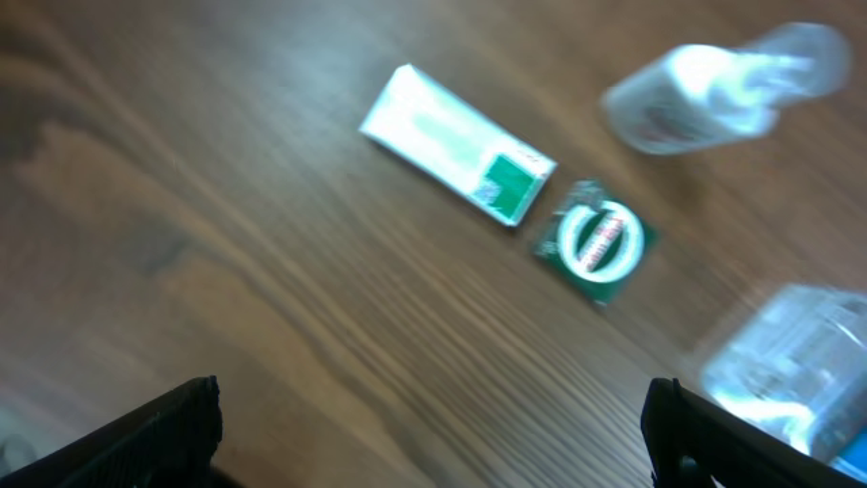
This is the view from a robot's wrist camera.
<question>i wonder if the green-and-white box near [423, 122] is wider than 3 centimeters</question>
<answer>yes</answer>
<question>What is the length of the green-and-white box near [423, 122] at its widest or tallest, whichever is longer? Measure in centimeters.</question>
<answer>around 12.1 centimeters</answer>
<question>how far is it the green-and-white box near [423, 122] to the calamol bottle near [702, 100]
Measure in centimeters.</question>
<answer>around 15.9 centimeters</answer>
